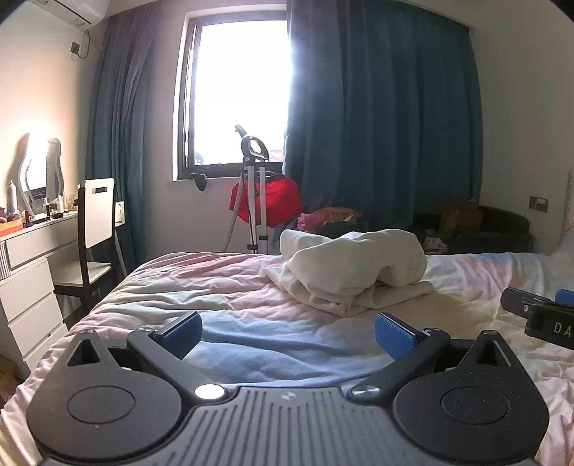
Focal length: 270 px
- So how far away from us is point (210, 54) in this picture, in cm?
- The camera is 163 centimeters from point (210, 54).
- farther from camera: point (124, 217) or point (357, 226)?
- It would be point (124, 217).
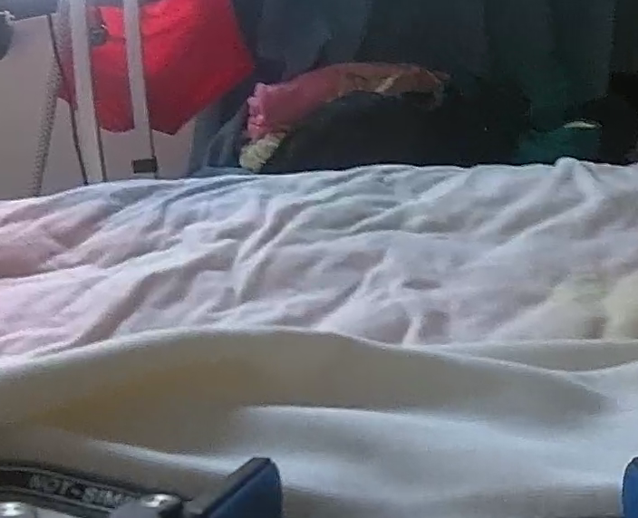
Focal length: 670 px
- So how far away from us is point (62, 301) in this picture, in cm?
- The camera is 41 centimeters from point (62, 301).
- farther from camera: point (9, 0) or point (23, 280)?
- It would be point (9, 0).
